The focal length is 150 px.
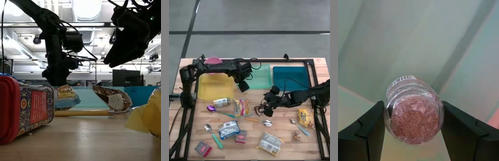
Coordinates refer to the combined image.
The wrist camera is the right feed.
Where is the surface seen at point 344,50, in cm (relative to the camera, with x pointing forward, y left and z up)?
(13.1, 7.2, 2.9)

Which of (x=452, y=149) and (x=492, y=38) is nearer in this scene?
(x=452, y=149)

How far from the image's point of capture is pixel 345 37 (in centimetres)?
13.0

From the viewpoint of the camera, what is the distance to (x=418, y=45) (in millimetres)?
142

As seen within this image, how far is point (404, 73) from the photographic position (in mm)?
144

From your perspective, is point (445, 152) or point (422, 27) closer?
point (422, 27)

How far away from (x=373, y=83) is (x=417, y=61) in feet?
0.162

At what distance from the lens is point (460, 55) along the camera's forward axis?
0.491ft

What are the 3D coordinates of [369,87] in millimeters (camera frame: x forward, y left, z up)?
(141, 50, -7)

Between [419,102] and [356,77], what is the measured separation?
0.084 meters

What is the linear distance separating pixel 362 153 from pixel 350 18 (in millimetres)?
122

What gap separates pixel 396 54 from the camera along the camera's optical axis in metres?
0.140

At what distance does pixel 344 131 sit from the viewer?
0.193ft

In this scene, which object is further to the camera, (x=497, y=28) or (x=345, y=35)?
(x=497, y=28)

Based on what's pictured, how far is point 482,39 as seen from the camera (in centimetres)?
15.0

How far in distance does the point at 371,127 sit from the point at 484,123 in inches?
2.14

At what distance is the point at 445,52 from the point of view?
0.481 feet
